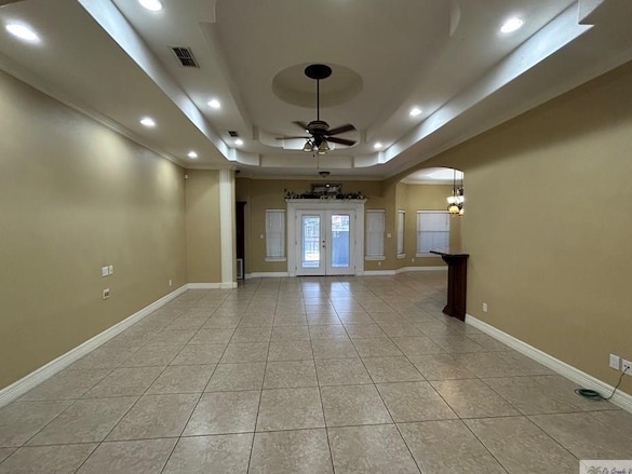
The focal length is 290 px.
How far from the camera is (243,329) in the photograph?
164 inches

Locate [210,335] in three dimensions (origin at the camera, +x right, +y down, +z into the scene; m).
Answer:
(-1.47, 1.37, 3.97)

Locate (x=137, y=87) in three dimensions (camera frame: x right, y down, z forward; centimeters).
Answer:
(-177, -147, 285)

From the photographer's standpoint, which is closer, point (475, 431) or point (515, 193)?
point (475, 431)

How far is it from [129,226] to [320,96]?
11.2ft

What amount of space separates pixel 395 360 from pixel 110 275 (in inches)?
150

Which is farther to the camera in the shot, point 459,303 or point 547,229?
point 459,303

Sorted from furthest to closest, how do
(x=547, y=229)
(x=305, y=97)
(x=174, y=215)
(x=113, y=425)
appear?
1. (x=174, y=215)
2. (x=305, y=97)
3. (x=547, y=229)
4. (x=113, y=425)

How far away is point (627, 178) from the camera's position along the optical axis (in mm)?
2368

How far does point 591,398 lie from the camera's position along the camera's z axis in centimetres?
250

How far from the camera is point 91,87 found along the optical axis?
2.85m

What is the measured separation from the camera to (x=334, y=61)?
310 centimetres

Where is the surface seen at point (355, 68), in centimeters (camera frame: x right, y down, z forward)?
(44, -188, 324)

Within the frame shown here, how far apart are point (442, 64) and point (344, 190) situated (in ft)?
18.7

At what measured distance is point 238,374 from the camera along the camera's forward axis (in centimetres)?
292

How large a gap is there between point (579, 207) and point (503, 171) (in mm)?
1142

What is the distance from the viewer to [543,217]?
316 cm

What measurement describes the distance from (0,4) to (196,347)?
131 inches

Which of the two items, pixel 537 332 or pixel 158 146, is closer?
pixel 537 332

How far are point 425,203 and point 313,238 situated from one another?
3.87 metres

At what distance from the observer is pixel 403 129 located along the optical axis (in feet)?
16.2

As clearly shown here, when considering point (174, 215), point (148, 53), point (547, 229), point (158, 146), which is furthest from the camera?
point (174, 215)

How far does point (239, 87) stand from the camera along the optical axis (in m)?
3.68
